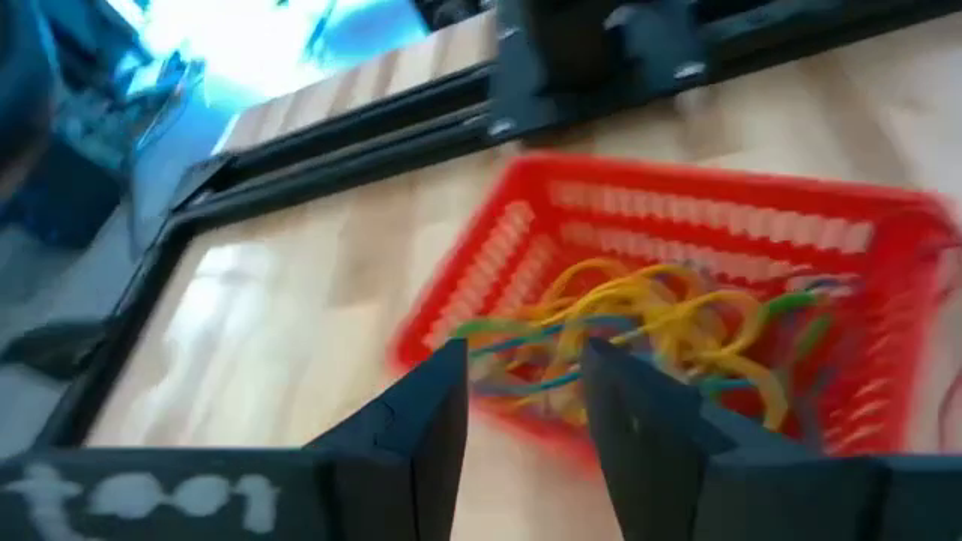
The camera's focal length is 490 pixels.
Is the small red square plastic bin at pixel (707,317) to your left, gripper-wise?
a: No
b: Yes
a
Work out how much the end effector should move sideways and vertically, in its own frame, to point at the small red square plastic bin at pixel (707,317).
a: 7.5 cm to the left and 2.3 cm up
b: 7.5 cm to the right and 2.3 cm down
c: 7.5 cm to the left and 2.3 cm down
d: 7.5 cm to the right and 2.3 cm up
b
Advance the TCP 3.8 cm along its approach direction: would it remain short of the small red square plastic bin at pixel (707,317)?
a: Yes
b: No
a
